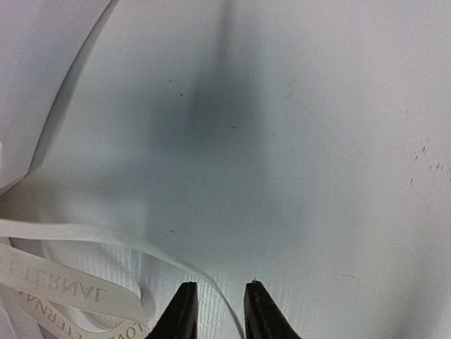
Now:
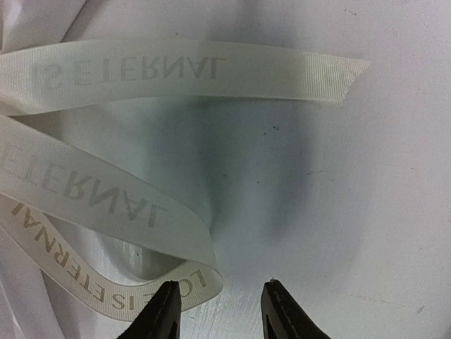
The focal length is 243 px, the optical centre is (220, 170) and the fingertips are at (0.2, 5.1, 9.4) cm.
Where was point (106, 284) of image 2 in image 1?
[83, 333]
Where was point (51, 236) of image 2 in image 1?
[44, 304]
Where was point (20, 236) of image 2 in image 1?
[25, 306]
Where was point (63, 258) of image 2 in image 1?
[53, 317]
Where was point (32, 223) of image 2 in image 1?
[32, 298]
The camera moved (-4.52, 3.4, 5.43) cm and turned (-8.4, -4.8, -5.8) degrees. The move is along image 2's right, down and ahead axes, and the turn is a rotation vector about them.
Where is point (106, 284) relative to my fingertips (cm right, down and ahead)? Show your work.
Match in image 1: (83, 333)
Lens distortion: too large to triangulate
Estimated depth ≈ 10.5 cm
Right of the camera ≈ -5.8 cm
Down from the camera ≈ 5.8 cm
Offset = (right, down, depth) - fingertips = (-5.8, 5.8, 10.5) - (0.2, 5.1, 9.4) = (-6.0, 0.7, 1.1) cm
Between the fingers? no
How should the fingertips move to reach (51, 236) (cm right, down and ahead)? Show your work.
Match in image 1: (44, 304)
Lens distortion: too large to triangulate
Estimated depth ≈ 8.8 cm
Right of the camera ≈ -7.6 cm
Down from the camera ≈ 3.0 cm
Offset = (right, down, depth) - fingertips = (-7.6, 3.0, 8.8) - (0.2, 5.1, 9.4) = (-7.8, -2.1, -0.6) cm
Between the fingers? no
